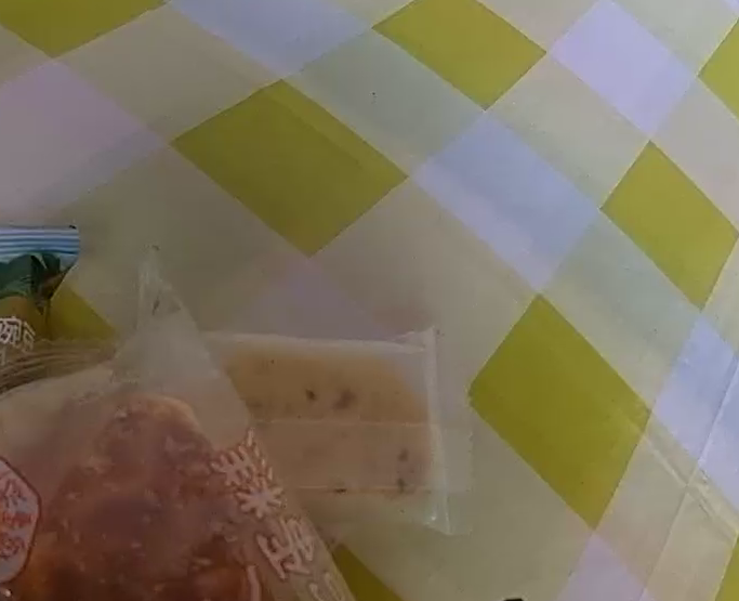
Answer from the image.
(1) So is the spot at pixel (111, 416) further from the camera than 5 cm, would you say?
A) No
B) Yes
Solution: B)
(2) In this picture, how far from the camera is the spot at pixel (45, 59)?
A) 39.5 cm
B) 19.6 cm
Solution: B)
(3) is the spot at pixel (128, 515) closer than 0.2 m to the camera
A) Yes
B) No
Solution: A)
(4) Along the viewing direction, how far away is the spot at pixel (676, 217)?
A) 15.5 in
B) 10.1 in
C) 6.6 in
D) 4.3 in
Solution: B)
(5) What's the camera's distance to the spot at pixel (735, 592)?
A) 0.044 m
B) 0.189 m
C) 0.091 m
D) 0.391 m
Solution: B)
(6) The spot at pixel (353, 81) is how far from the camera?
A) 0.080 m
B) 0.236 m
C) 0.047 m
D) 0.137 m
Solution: B)
